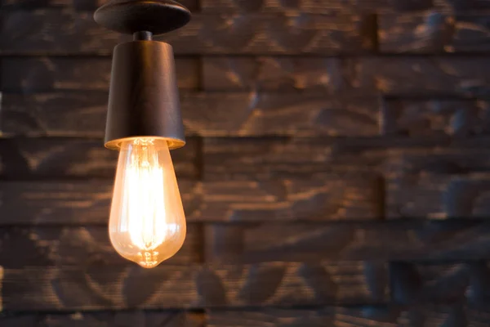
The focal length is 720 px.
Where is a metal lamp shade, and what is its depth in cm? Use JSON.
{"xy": [144, 95], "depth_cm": 58.5}
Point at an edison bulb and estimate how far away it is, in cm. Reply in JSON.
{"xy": [146, 204], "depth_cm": 61.1}
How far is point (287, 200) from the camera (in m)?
0.79
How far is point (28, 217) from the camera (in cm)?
77.0
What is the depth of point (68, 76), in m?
0.78
